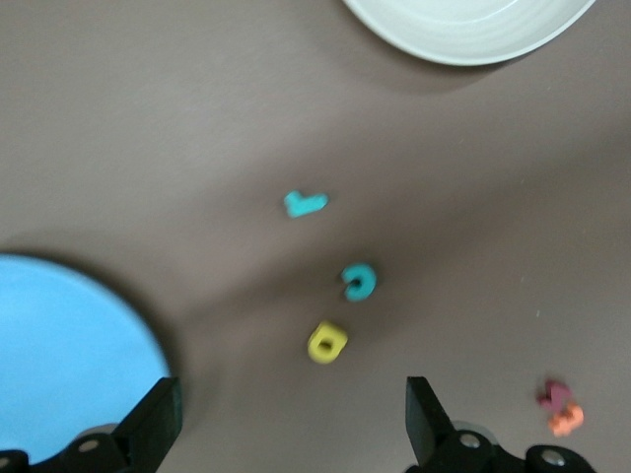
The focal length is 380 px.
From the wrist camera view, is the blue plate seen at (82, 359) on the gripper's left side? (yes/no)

yes

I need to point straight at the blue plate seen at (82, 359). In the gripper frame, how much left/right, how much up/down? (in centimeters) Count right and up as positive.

[-15.9, -3.2]

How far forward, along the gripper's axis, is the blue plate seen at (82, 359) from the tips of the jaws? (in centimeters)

10.4

